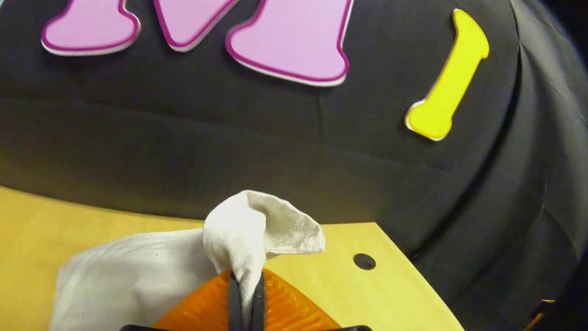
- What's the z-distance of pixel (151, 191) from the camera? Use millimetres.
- 319 millimetres
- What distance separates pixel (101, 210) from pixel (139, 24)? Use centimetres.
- 39.0 centimetres
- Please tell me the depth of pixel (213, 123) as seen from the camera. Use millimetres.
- 261 millimetres
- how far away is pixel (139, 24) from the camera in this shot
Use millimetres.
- 155 millimetres
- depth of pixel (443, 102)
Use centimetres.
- 32.8 centimetres
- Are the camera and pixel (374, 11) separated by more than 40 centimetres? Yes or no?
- no
